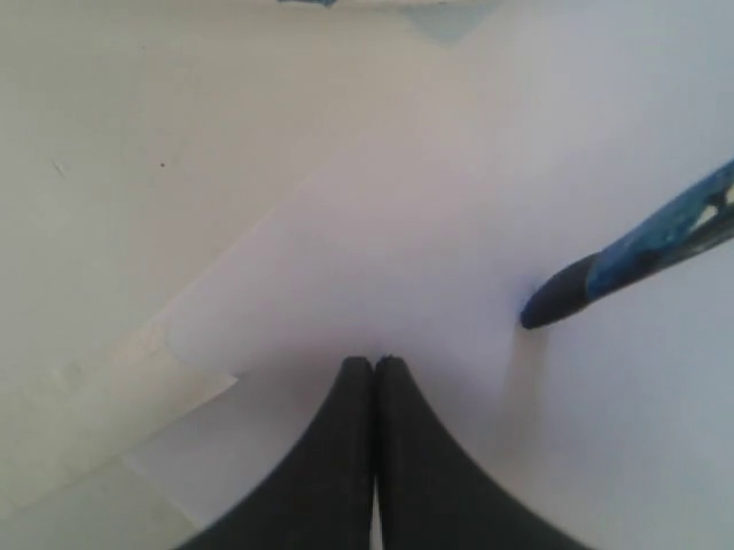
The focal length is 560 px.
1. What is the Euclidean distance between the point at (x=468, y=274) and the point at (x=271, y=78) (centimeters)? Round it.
Approx. 7 centimeters.
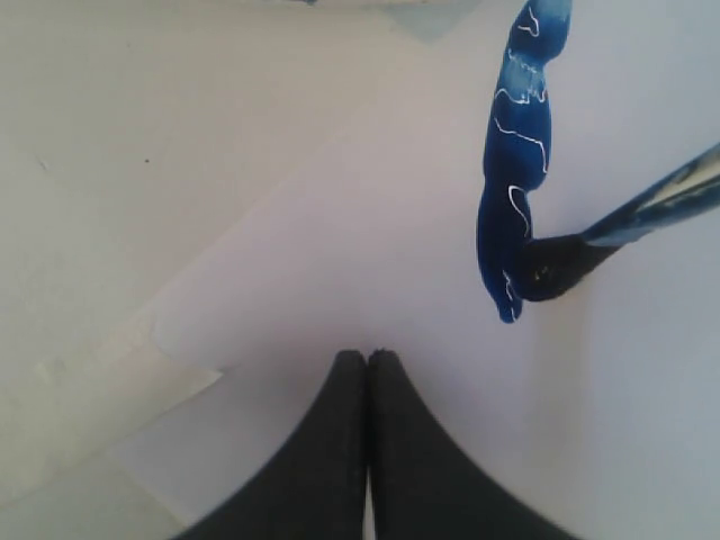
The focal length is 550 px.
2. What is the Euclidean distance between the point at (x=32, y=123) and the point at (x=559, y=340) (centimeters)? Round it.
Approx. 15 centimeters.
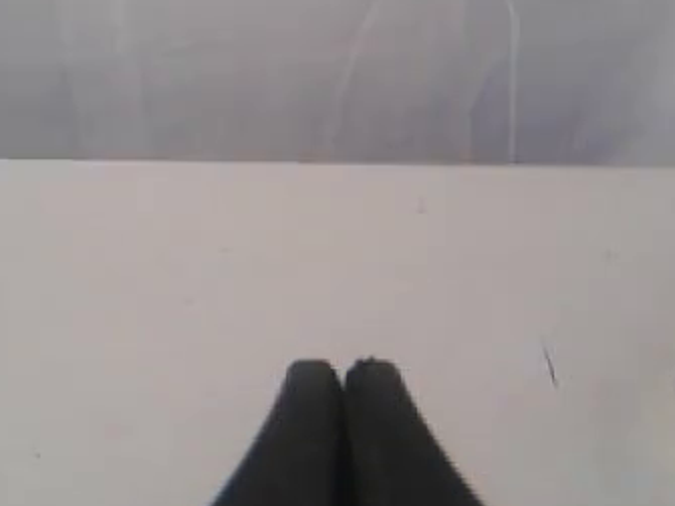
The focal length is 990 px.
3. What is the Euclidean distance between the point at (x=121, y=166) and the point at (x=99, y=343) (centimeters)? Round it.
Approx. 22 centimeters.
